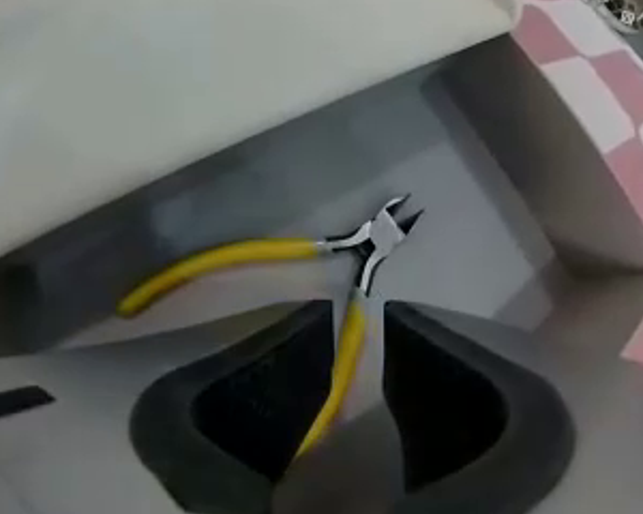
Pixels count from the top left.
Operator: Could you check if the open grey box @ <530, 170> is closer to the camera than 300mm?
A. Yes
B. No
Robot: A. Yes
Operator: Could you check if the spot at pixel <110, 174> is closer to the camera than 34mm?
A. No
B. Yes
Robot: A. No
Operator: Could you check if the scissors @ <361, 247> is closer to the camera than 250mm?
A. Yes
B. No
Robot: A. Yes
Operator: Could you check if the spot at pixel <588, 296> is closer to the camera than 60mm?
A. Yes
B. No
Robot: B. No
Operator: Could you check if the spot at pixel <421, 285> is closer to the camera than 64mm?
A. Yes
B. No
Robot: B. No
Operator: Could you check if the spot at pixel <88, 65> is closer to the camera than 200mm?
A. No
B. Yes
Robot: B. Yes
